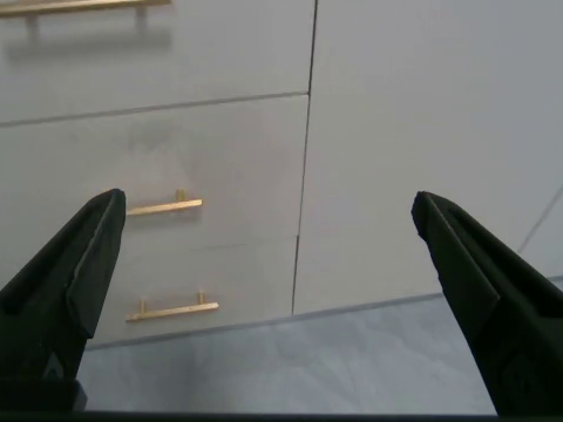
Please report the distance between the lens and the drawer handles @ (x=163, y=208).
44.2 cm.

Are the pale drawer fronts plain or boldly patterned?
plain

Measure the straight-line distance from the spot at (x=157, y=83) to the drawer handles @ (x=163, y=208).
15.0 cm.

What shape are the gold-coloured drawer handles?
straight, thin bars

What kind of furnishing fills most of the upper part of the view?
pale cabinets with drawers

Estimate the camera's range to the spot at (x=157, y=83).
35.1 cm.

